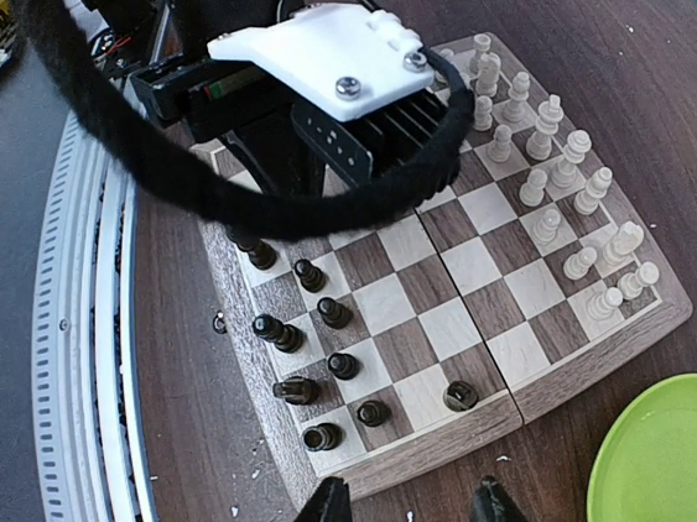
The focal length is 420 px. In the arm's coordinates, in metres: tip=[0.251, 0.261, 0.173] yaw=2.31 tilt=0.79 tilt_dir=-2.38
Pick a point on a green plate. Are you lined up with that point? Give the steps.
Green plate: at (677, 483)
Where the gripper would land if it went straight down: (415, 459)
Error right in the picture ≈ 0.177 m
Error up in the picture ≈ -0.039 m
Picture right, in the arm's axes = (cos(yaw), sin(yaw)) = (cos(2.31), sin(2.31)) = (-0.674, 0.739)
Picture up, in the arm's axes = (-sin(yaw), cos(yaw)) = (-0.739, -0.674)
Move = error right × picture right + error up × picture up = 0.177 × (-0.674, 0.739) + (-0.039) × (-0.739, -0.674) = (-0.090, 0.157) m
Target = tip + move = (0.251, 0.261) + (-0.090, 0.157) = (0.161, 0.418) m
Distance to move = √((-0.090)² + 0.157²) = 0.181 m
Lined up (within 0.02 m)? 0.181 ≥ 0.02, so no
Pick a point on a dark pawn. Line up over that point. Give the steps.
Dark pawn: at (337, 316)
Where the gripper would land if it went straight down: (415, 459)
Error right in the picture ≈ -0.043 m
Error up in the picture ≈ 0.081 m
Picture right, in the arm's axes = (cos(yaw), sin(yaw)) = (cos(2.31), sin(2.31)) = (-0.674, 0.739)
Picture up, in the arm's axes = (-sin(yaw), cos(yaw)) = (-0.739, -0.674)
Move = error right × picture right + error up × picture up = -0.043 × (-0.674, 0.739) + 0.081 × (-0.739, -0.674) = (-0.031, -0.086) m
Target = tip + move = (0.251, 0.261) + (-0.031, -0.086) = (0.220, 0.175) m
Distance to move = √((-0.031)² + (-0.086)²) = 0.091 m
Lined up already (within 0.02 m)? 0.091 ≥ 0.02, so no
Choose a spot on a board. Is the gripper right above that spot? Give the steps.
Board: at (452, 292)
Where the gripper would land if it went straight down: (415, 459)
Error right in the picture ≈ 0.024 m
Error up in the picture ≈ 0.097 m
Picture right, in the arm's axes = (cos(yaw), sin(yaw)) = (cos(2.31), sin(2.31)) = (-0.674, 0.739)
Picture up, in the arm's axes = (-sin(yaw), cos(yaw)) = (-0.739, -0.674)
Move = error right × picture right + error up × picture up = 0.024 × (-0.674, 0.739) + 0.097 × (-0.739, -0.674) = (-0.088, -0.048) m
Target = tip + move = (0.251, 0.261) + (-0.088, -0.048) = (0.163, 0.213) m
Distance to move = √((-0.088)² + (-0.048)²) = 0.100 m
Lined up (within 0.02 m)? 0.100 ≥ 0.02, so no
